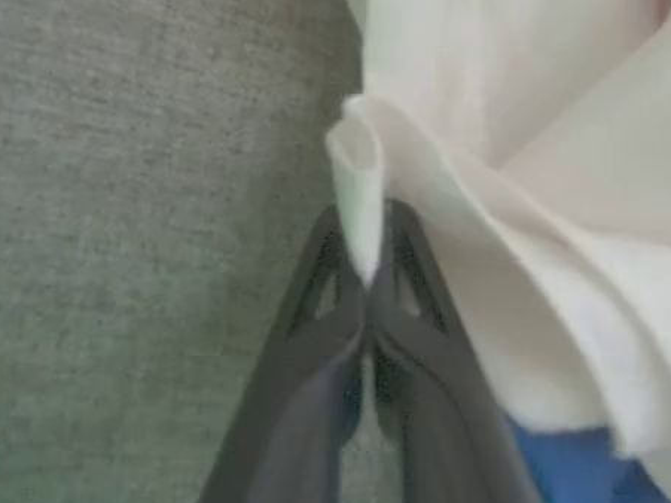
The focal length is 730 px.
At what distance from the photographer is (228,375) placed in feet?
0.337

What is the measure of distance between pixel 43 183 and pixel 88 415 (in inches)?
1.16

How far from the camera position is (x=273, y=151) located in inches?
4.15

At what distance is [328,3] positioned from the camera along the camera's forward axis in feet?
0.362

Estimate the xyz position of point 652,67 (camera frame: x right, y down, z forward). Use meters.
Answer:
(0.041, -0.024, 0.091)

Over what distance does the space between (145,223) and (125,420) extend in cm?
2.5

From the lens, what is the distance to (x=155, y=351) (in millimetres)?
97

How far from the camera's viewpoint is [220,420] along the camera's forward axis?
10.2 cm

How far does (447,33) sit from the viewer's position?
3.76 inches

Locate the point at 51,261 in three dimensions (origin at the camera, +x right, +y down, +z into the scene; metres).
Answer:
(-0.035, 0.001, 0.089)

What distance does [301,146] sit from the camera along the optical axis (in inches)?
4.24

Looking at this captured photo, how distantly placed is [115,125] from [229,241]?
0.87 inches

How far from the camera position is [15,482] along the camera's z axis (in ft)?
0.290

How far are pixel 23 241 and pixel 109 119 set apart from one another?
19 mm

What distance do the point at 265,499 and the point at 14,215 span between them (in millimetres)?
48

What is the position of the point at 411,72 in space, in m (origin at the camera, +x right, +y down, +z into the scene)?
(0.010, -0.024, 0.096)

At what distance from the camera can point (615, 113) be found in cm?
9.2
